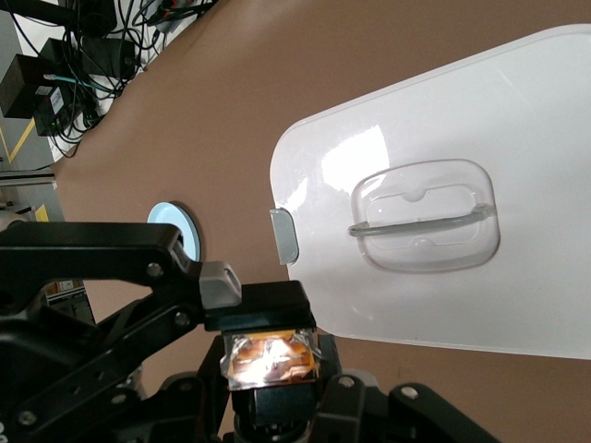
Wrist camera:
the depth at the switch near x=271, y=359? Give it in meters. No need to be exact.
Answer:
Around 0.13 meters
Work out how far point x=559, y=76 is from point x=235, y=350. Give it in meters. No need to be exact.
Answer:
Around 0.27 meters
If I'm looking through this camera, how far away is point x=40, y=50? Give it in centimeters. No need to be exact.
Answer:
Around 108 centimeters
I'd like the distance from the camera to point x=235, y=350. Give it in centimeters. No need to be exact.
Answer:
Around 13 centimeters
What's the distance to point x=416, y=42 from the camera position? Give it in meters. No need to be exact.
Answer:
Around 0.44 meters
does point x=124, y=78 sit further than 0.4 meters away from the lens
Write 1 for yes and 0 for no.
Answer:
1
